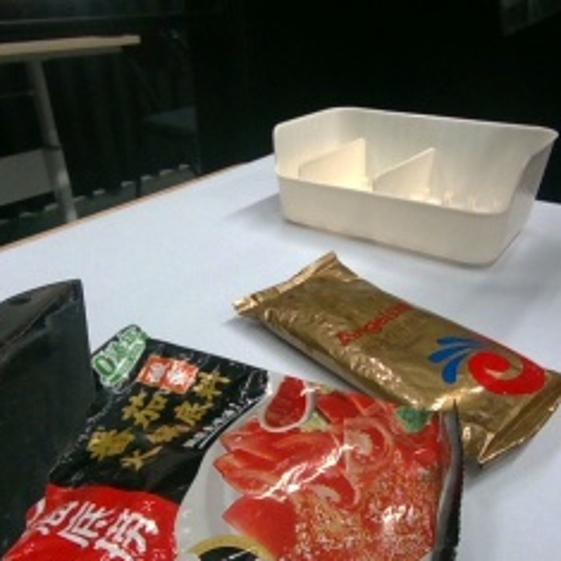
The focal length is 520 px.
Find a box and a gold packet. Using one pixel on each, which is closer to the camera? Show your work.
Box: at (411, 182), depth ≈ 51.4 cm
Gold packet: at (414, 359), depth ≈ 29.1 cm
Depths: 29.1 < 51.4
Closer to the camera: gold packet
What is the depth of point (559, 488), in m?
0.240
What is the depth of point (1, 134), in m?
1.810
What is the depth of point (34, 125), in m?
1.891
